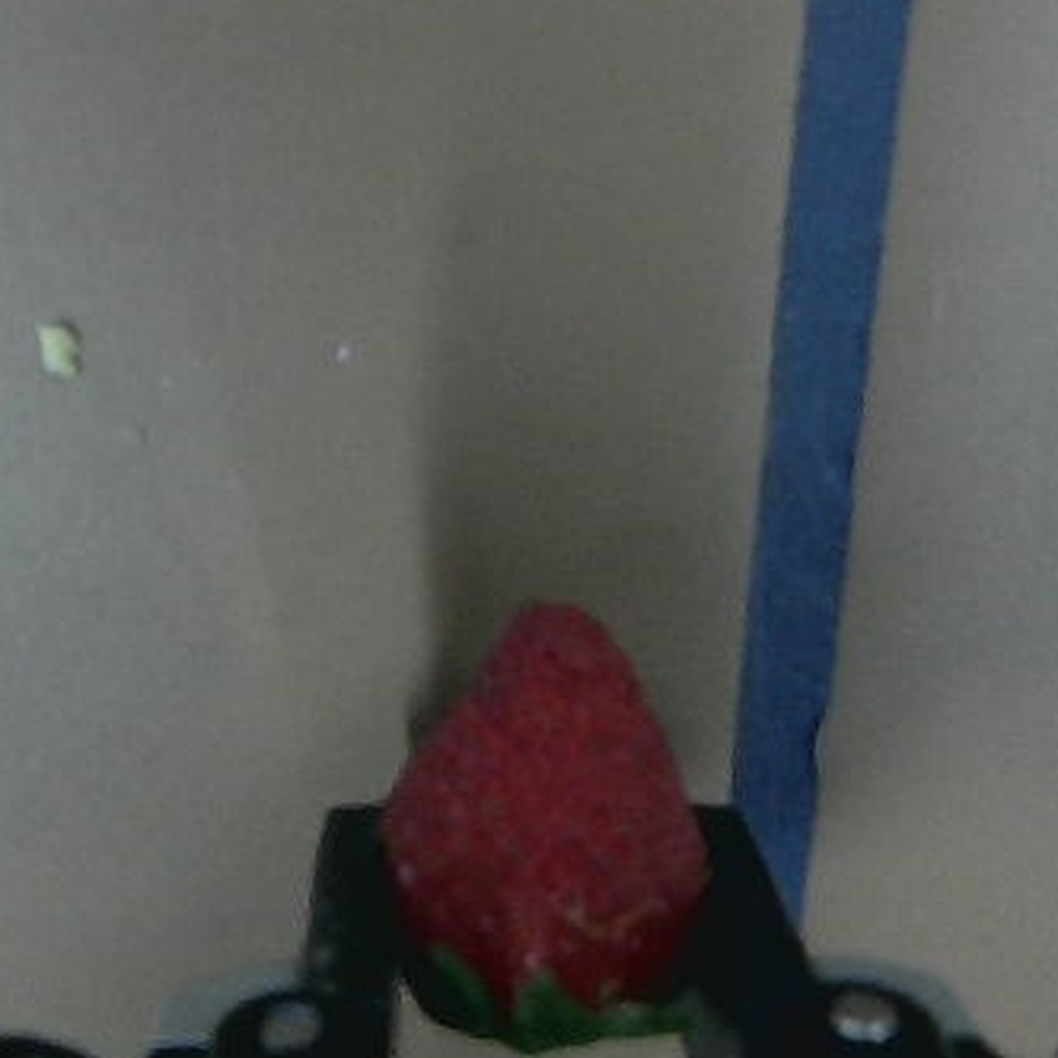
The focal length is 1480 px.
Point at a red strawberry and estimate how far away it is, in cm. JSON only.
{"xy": [549, 858], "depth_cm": 12.8}
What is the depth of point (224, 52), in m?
0.14
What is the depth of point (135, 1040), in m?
0.17
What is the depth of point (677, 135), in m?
0.14
